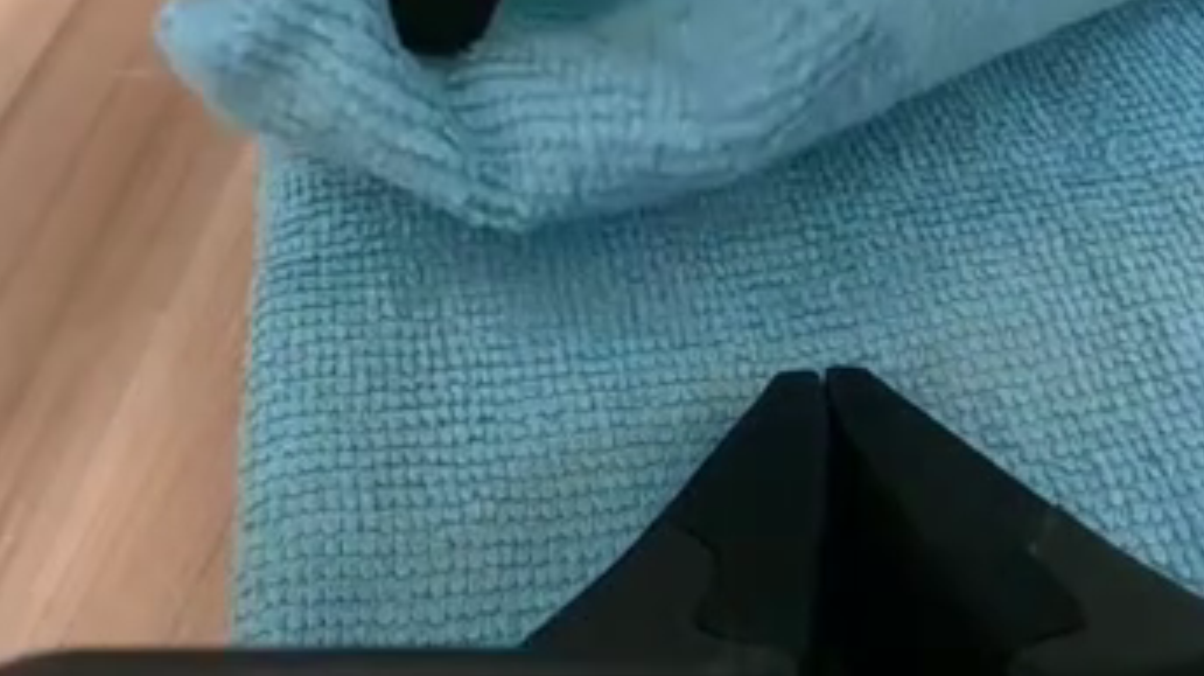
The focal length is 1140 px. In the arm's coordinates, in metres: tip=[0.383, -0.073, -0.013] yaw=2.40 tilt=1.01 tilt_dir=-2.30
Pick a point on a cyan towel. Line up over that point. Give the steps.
Cyan towel: at (1121, 285)
Where the gripper would land: (815, 421)
Error right in the picture ~ 0.031 m
Error up in the picture ~ 0.012 m
Picture right, in the arm's axes = (cos(yaw), sin(yaw)) = (cos(2.40), sin(2.40)) = (-0.737, 0.675)
Picture up, in the arm's axes = (-sin(yaw), cos(yaw)) = (-0.675, -0.737)
Move = error right * picture right + error up * picture up = 0.031 * (-0.737, 0.675) + 0.012 * (-0.675, -0.737) = (-0.031, 0.012) m
Goal = tip + move = (0.383, -0.073) + (-0.031, 0.012) = (0.352, -0.061) m
Length of the move = sqrt((-0.031)**2 + 0.012**2) = 0.033 m
Already lined up (within 0.02 m)? 0.033 >= 0.02, so no
